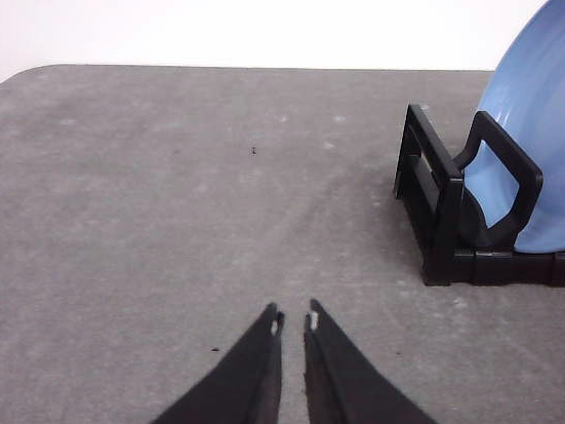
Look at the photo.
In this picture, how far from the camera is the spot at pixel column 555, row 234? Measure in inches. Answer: 11.2
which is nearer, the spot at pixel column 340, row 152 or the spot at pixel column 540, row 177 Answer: spot at pixel column 540, row 177
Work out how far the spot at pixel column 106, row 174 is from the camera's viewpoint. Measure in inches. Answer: 17.0
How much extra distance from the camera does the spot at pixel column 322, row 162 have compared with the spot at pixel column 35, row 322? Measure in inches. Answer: 6.8
